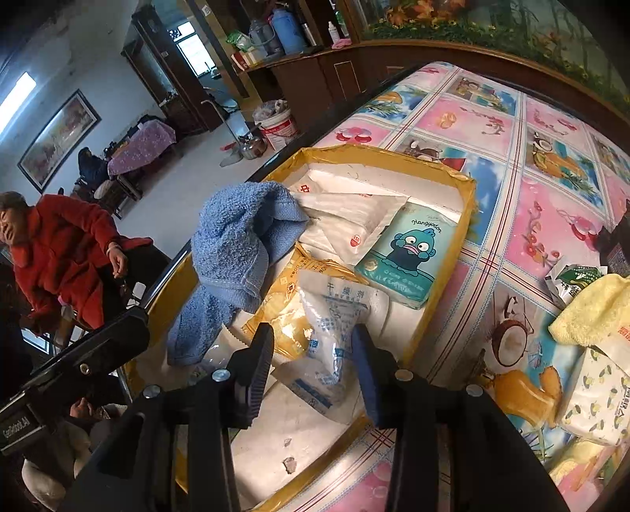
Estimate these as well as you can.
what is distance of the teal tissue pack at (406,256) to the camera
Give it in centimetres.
The teal tissue pack at (406,256) sits about 15.7 cm away.

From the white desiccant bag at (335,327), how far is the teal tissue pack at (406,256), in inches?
Roughly 2.7 in.

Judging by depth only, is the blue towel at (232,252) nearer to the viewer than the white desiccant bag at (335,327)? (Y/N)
N

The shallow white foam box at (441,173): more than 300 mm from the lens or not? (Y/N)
N

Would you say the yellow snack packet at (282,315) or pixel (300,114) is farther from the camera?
I think pixel (300,114).

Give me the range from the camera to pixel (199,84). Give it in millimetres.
It's 2436 mm away.

